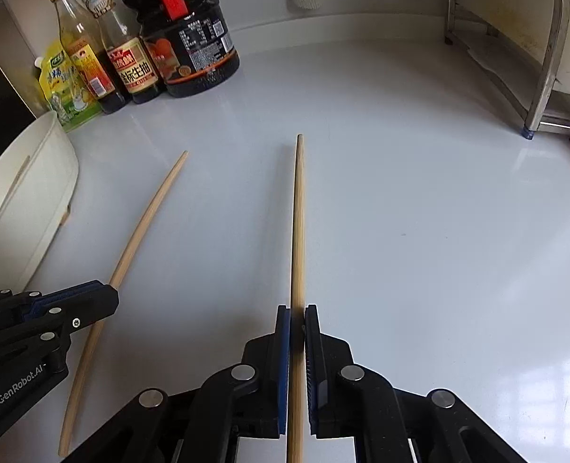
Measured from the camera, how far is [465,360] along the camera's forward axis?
0.373ft

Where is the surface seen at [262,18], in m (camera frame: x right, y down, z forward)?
(-0.034, -0.293, 0.319)

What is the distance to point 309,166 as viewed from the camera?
205 millimetres

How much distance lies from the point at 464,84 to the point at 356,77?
117mm

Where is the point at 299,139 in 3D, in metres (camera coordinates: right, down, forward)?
(0.011, -0.070, 0.211)

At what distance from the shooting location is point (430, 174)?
0.18m

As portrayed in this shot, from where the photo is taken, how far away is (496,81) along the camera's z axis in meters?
0.20

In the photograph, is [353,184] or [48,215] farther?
[48,215]

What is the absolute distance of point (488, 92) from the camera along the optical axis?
221mm

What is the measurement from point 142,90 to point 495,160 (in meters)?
0.41

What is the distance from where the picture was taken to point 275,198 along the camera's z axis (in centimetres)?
19.5

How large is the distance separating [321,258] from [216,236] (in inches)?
2.79

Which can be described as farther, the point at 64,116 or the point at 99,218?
the point at 64,116

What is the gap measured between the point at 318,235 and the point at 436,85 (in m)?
0.21

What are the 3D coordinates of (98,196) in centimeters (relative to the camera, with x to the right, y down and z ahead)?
(-19.2, -3.9, 25.4)

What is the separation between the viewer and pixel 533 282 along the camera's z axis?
12.2cm

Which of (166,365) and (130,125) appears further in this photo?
(130,125)

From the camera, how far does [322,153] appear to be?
0.21m

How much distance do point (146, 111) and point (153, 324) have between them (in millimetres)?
295

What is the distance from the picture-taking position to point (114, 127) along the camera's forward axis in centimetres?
33.7

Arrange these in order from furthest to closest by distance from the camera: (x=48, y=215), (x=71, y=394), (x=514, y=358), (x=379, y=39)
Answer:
(x=379, y=39) → (x=48, y=215) → (x=71, y=394) → (x=514, y=358)

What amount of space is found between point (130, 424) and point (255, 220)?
0.15 metres

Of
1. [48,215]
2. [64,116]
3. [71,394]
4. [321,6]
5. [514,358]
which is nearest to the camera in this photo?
[514,358]
